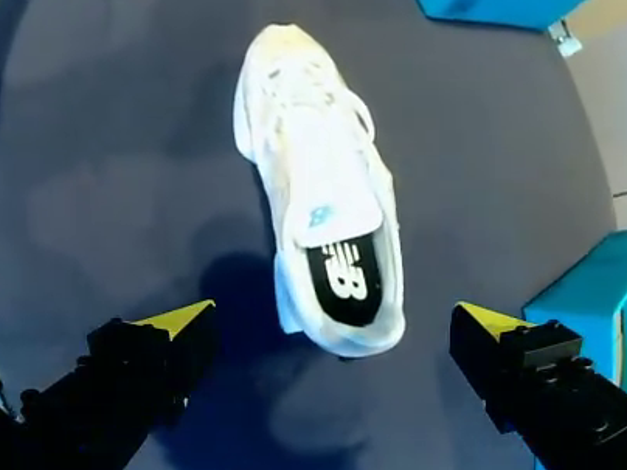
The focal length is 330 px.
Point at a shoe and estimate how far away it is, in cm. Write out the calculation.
Location: (318, 180)
Endpoints: (269, 202), (390, 173)
Size in the image = √((390 - 269)² + (202 - 173)²) = 124 px
True size ≈ 8.6 cm
Distance from the camera = focal length × true size / size in the image = 330 × 8.6 / 124 = 22.9 cm
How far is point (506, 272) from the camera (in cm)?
35.7
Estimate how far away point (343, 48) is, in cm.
34.7
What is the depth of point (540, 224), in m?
0.389
